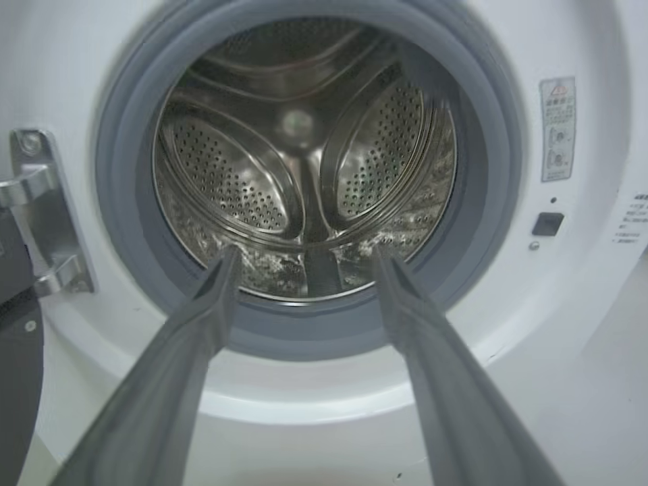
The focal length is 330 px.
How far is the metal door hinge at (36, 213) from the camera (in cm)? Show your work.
True size ≈ 12.5 cm
Edges: (14, 130), (58, 291)
Size in the image = √((58 − 14)² + (291 − 130)²) = 167 px
Depth = focal length × true size ÷ size in the image = 330 × 12.5 ÷ 167 = 24.7 cm
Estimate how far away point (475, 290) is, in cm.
33.3
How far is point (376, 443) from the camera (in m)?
0.42
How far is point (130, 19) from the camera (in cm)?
20.5
